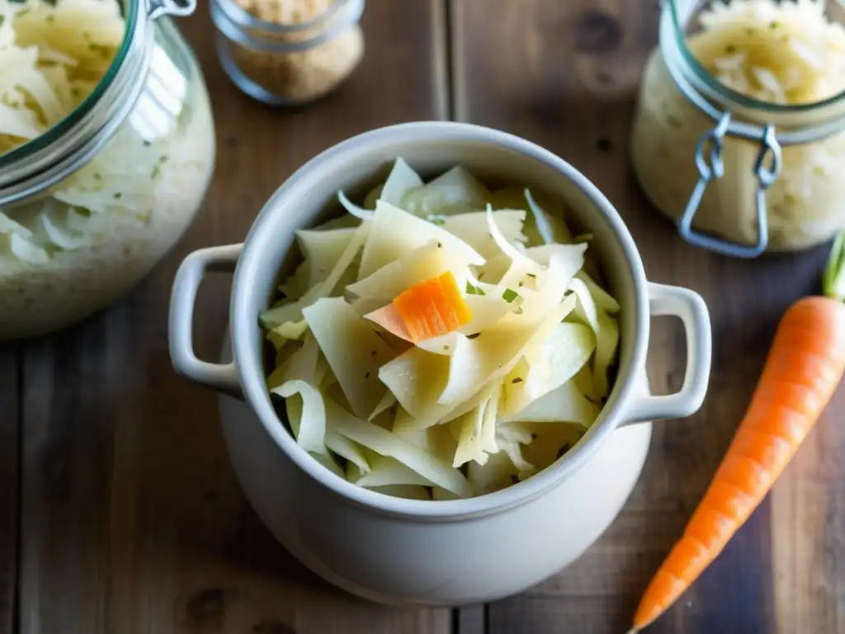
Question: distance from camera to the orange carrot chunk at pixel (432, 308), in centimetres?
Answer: Approximately 48.6 centimetres.

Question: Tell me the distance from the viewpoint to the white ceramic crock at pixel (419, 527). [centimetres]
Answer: I'd say 49.7 centimetres.

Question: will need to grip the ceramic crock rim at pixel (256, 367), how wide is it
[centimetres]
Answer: 14.5 centimetres

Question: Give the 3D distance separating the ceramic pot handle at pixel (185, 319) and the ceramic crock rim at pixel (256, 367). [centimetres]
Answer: 3.7 centimetres

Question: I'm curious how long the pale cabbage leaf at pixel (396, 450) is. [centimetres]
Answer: It's about 5.7 centimetres long.

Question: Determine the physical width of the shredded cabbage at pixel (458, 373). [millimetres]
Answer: roughly 126 millimetres

